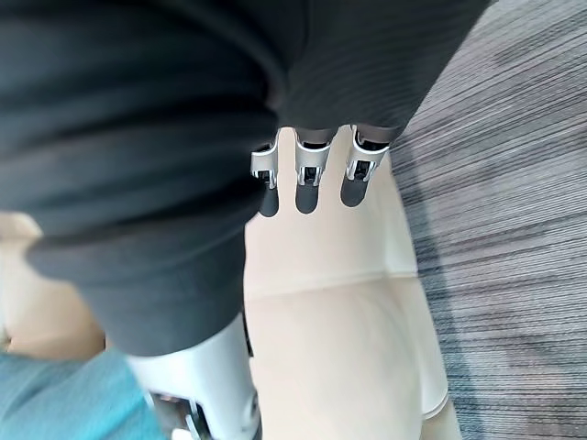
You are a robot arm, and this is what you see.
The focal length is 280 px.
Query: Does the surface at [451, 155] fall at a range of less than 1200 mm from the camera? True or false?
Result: true
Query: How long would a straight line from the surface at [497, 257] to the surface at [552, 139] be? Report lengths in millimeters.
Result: 203 mm
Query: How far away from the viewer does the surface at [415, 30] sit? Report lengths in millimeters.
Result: 62 mm
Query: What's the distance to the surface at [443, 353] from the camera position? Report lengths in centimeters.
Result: 52.9 cm
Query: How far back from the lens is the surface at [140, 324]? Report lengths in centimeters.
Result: 6.5 cm
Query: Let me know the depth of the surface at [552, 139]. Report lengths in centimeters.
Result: 43.3 cm
